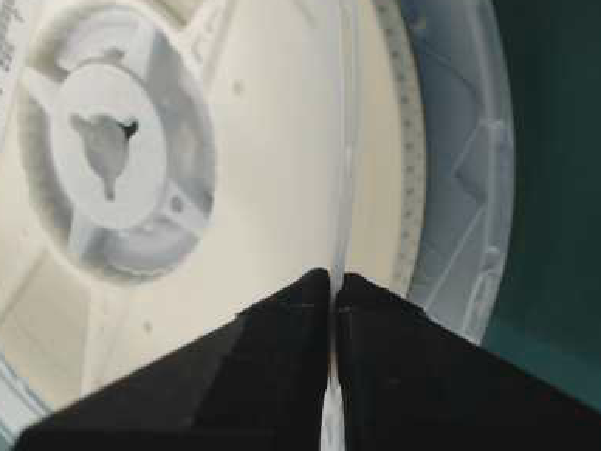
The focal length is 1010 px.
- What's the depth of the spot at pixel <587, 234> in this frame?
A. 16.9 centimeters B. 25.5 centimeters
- A.
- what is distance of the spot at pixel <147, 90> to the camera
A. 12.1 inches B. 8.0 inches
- B.
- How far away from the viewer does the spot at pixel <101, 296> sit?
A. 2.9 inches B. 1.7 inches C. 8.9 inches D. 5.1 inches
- C.
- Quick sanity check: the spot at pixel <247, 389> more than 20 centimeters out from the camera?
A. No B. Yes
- A.
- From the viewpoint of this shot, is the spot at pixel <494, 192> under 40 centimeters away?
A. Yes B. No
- A.
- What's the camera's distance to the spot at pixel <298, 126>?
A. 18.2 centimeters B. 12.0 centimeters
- A.
